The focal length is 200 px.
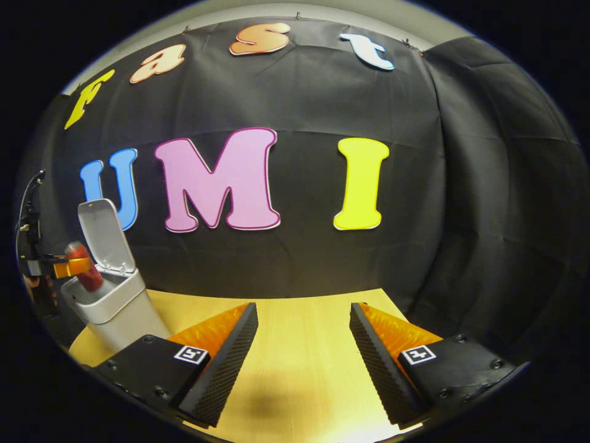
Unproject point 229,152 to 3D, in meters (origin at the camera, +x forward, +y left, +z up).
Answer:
(0.468, 0.173, 0.208)

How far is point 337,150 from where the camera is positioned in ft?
1.654

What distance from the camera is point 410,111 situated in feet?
1.572

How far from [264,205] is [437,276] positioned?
0.756 m

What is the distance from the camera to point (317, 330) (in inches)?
19.91

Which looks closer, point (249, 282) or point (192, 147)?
point (192, 147)

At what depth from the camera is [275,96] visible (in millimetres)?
437

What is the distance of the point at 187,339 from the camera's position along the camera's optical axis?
0.079 metres

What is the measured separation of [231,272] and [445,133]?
38.70 inches

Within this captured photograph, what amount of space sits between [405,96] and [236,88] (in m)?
0.550

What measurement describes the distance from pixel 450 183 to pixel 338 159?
46.8cm

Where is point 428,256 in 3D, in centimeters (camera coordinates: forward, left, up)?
(67.5, -56.1, -16.5)

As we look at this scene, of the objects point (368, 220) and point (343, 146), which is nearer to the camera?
point (343, 146)

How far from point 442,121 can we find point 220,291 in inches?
44.47

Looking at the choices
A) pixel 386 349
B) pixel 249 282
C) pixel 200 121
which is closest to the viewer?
pixel 386 349

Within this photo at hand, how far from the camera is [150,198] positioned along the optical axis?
0.480 metres

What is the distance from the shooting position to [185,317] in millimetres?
520

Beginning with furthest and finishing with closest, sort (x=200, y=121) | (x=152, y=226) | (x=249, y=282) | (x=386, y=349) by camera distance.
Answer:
(x=249, y=282), (x=152, y=226), (x=200, y=121), (x=386, y=349)

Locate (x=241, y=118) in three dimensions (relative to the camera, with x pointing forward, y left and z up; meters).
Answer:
(0.446, 0.143, 0.316)

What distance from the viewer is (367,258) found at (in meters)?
0.645

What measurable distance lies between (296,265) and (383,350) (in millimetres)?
563

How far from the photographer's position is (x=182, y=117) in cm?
41.7
